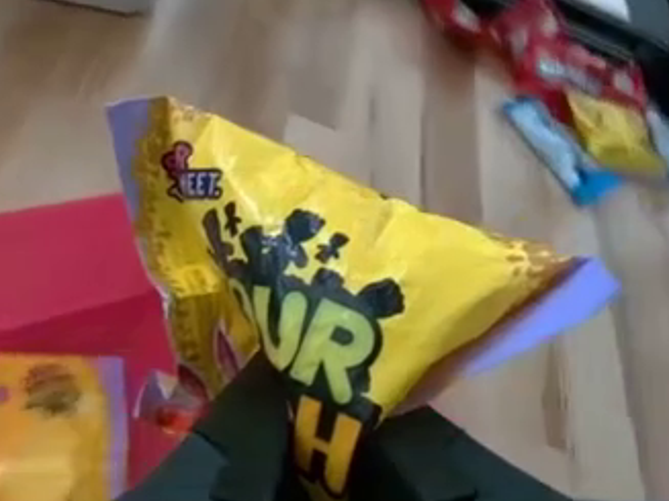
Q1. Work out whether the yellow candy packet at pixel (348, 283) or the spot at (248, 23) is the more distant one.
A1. The spot at (248, 23)

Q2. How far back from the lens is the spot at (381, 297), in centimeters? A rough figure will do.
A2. Approximately 9 centimeters

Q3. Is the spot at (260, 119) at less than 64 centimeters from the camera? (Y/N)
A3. Y

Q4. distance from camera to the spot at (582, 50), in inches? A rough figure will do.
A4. Approximately 22 inches

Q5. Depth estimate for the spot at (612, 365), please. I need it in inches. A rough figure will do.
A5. Approximately 16 inches

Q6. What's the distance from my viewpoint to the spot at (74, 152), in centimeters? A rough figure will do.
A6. Approximately 32 centimeters

